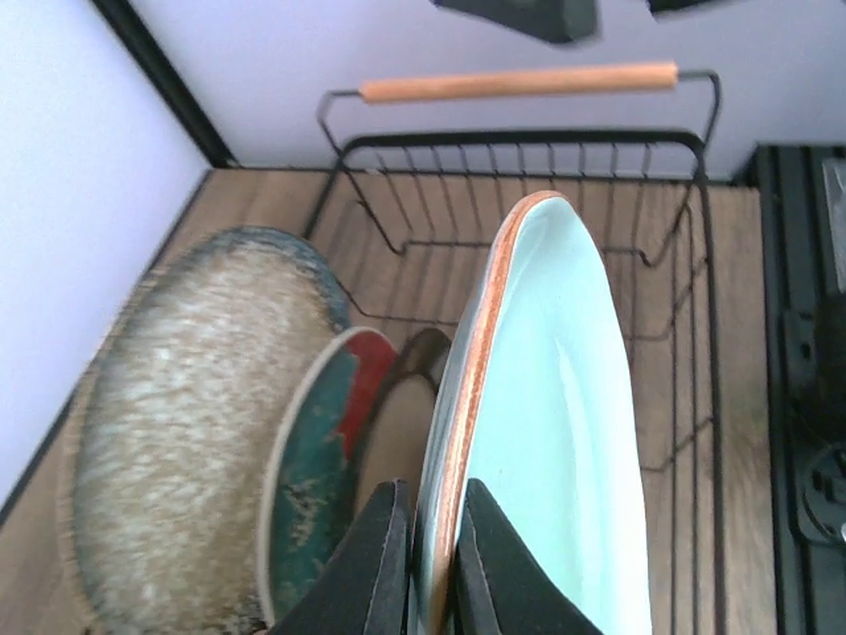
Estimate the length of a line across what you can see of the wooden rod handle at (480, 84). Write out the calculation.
Actual span ≈ 24.9 cm
Endpoints: (360, 90), (676, 75)
Span in pixels = sqrt((676 - 360)^2 + (90 - 75)^2) = 316 px
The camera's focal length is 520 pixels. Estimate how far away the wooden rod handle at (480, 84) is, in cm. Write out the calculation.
Depth = focal length * actual span / span in pixels = 520 * 24.9 / 316 = 41.0 cm
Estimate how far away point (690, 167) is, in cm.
57.5
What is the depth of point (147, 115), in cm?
69.1
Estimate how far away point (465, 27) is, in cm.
54.3
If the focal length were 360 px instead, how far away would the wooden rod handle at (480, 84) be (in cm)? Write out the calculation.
Depth = focal length * actual span / span in pixels = 360 * 24.9 / 316 = 28.4 cm
